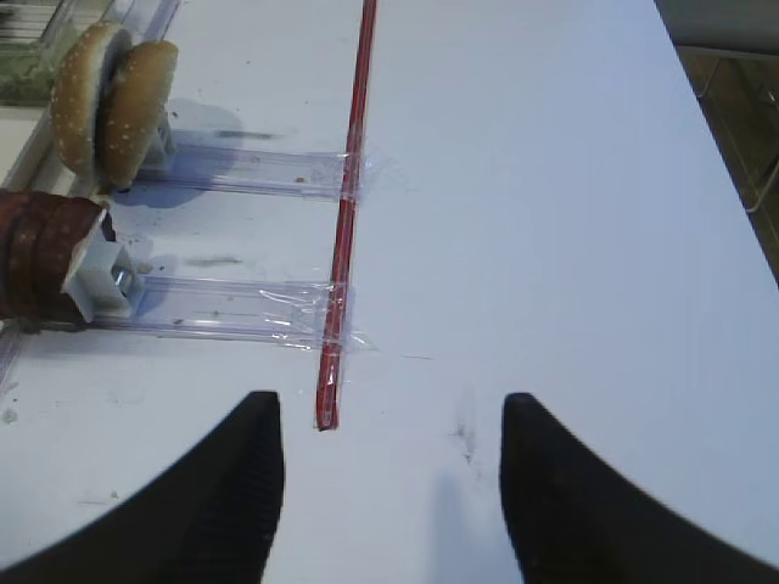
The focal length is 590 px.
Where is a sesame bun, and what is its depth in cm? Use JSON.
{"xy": [134, 104], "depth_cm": 31.4}
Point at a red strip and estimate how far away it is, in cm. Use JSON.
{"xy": [347, 212], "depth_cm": 38.0}
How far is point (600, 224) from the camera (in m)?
0.39
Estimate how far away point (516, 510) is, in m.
0.10
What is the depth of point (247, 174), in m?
0.39
